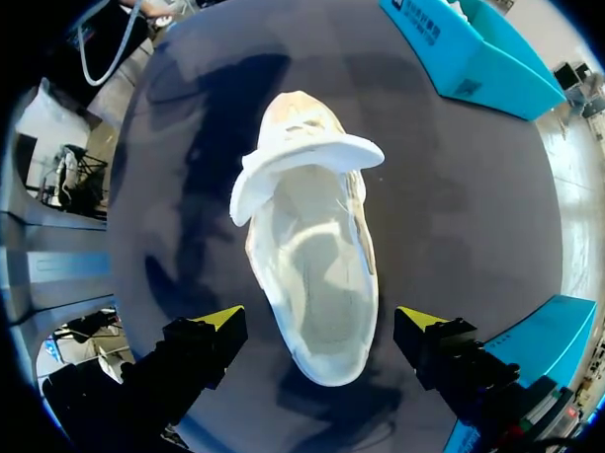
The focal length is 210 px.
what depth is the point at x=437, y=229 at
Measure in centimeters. 22.0 centimeters
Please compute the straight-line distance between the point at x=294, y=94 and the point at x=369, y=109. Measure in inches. 4.5 inches
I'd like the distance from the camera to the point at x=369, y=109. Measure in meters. 0.241 meters
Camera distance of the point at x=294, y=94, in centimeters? 18.7 centimeters
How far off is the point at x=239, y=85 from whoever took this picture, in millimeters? 268 millimeters
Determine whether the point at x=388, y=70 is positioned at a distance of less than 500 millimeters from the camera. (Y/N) Y
